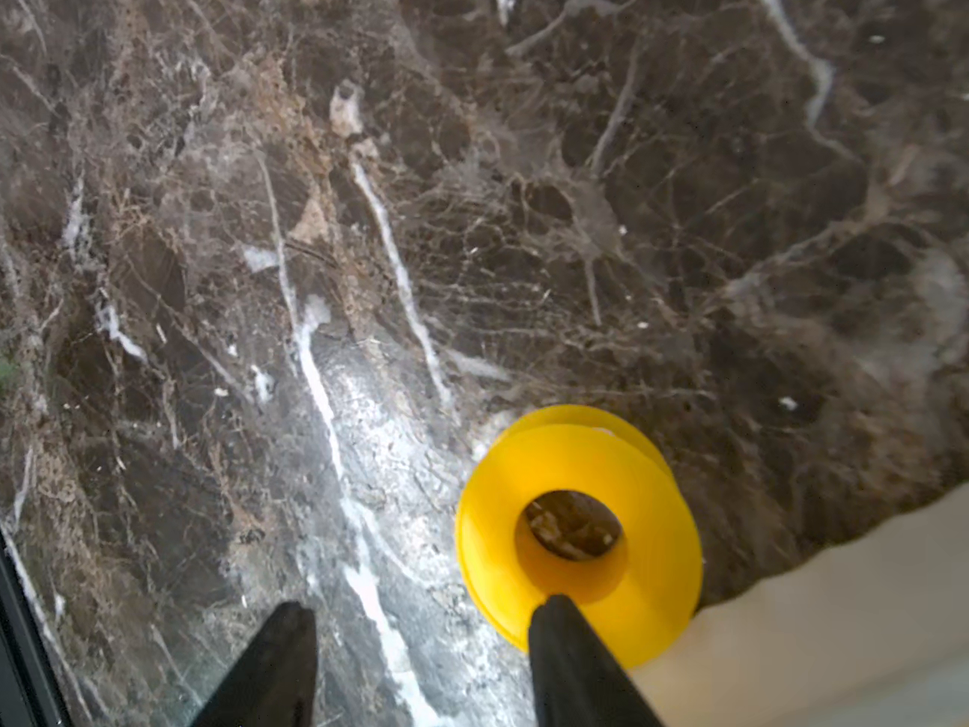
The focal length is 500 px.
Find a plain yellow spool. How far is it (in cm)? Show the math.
Position in the image: (567, 448)
Opposite edges: (458, 510), (701, 554)
Span in the image = sqrt((701 - 458)^2 + (554 - 510)^2) = 247 px
True span: about 5.6 cm
Distance from the camera = focal length * true span / span in the image = 500 * 5.6 / 247 = 11.3 cm
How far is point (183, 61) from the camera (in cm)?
18.8
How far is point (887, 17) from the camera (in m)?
0.120
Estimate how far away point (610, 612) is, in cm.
12.0
